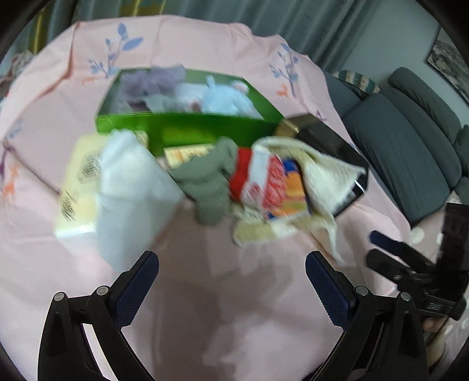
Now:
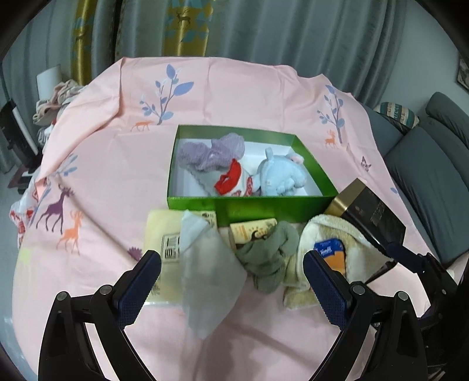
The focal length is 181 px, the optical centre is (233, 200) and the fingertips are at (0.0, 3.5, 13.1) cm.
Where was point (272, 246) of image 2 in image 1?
[211, 162]
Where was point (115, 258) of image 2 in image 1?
[44, 201]
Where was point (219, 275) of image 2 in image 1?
[144, 190]
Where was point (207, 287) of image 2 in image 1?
[128, 205]
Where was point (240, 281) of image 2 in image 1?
[171, 199]
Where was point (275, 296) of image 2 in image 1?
[222, 230]
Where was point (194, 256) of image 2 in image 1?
[116, 169]
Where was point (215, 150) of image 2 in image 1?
[153, 79]
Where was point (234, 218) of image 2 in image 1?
[170, 142]
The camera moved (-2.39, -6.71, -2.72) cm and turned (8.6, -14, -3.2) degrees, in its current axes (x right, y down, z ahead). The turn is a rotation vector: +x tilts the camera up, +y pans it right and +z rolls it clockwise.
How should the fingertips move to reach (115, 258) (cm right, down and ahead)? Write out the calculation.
Same point in image 1: (44, 201)
Lens distortion: too large to triangulate
Depth ≈ 19.7 cm
Right of the camera ≈ -15.9 cm
Down from the camera ≈ 7.9 cm
Offset = (right, down, depth) - fingertips = (-15.9, 7.9, 19.7) - (0.0, 3.5, 13.1) = (-15.9, 4.4, 6.6) cm
Would closing now pinch that exact spot? no
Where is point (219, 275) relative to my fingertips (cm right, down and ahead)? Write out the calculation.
Same point in image 1: (144, 190)
Lens distortion: too large to triangulate
Depth ≈ 17.5 cm
Right of the camera ≈ -1.4 cm
Down from the camera ≈ 7.8 cm
Offset = (right, down, depth) - fingertips = (-1.4, 7.8, 17.5) - (0.0, 3.5, 13.1) = (-1.4, 4.3, 4.4) cm
Would closing now pinch that exact spot? no
